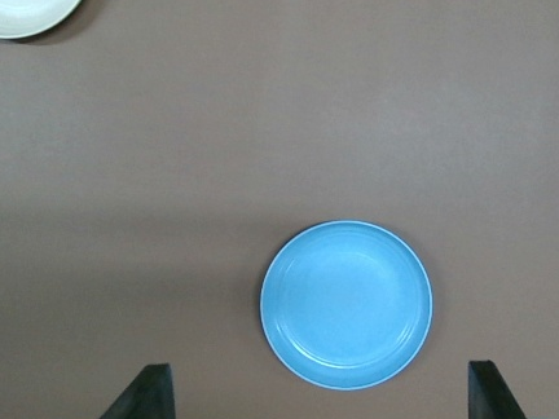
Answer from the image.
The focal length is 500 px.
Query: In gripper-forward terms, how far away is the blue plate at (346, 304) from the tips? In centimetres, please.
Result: Roughly 41.4 cm ahead of the tips.
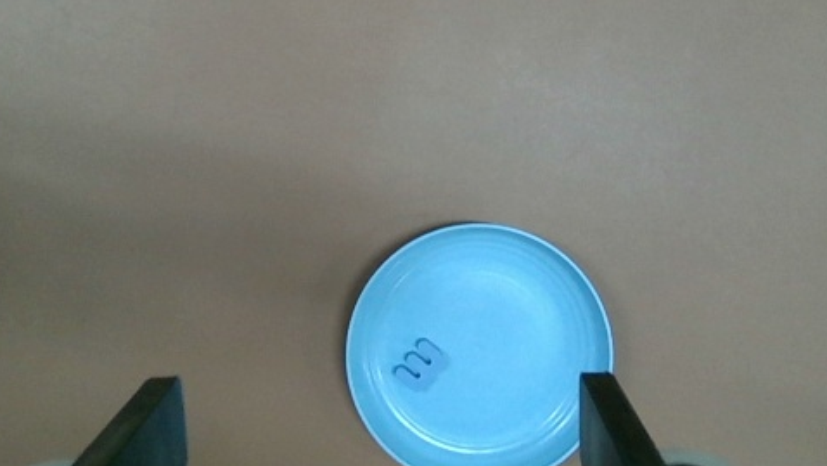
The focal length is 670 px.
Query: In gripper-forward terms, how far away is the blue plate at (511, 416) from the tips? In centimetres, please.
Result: Roughly 32.3 cm ahead of the tips.
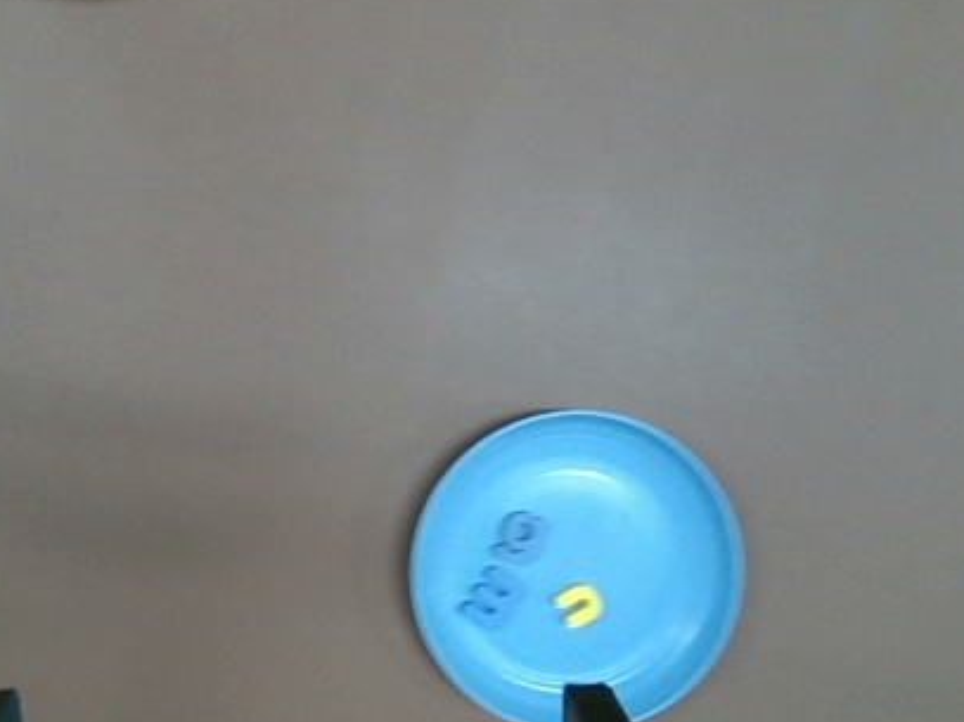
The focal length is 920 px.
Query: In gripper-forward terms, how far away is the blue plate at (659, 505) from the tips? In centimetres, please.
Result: Roughly 39.0 cm ahead of the tips.
